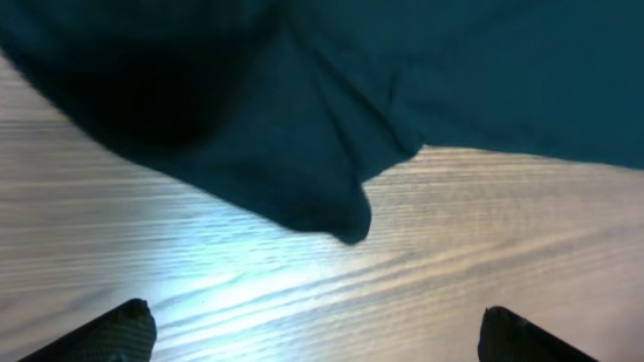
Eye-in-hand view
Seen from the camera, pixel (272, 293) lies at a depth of 8.9 in.
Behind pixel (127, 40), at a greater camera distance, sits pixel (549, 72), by 2.2 in.
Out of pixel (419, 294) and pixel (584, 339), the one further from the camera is pixel (584, 339).
